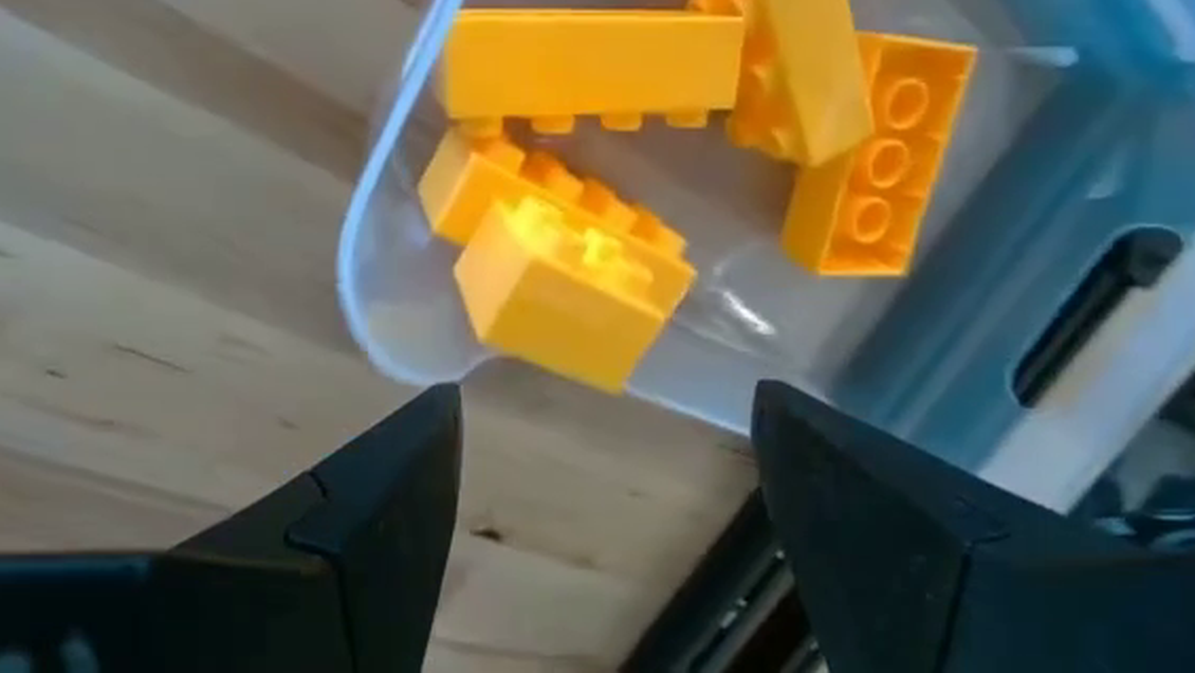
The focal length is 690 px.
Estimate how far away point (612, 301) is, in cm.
14.1
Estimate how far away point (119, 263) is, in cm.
16.3
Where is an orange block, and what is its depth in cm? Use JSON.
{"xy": [483, 174], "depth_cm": 14.4}
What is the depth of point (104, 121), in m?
0.150
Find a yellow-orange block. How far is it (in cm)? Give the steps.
Location: (553, 284)
Edges: (466, 245), (650, 345)
Size in the image = sqrt((650 - 466)^2 + (345 - 245)^2) = 209 px
Physical size: about 4.5 cm
Depth = focal length * physical size / size in the image = 690 * 4.5 / 209 = 14.9 cm
